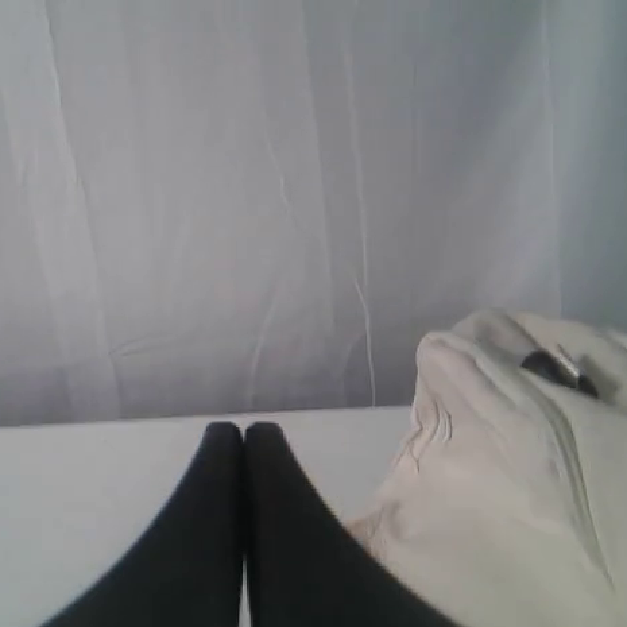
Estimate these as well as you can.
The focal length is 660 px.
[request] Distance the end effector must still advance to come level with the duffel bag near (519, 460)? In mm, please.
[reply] 149 millimeters
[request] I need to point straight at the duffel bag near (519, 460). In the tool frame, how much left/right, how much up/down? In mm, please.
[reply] 124 millimeters right, 100 millimeters down
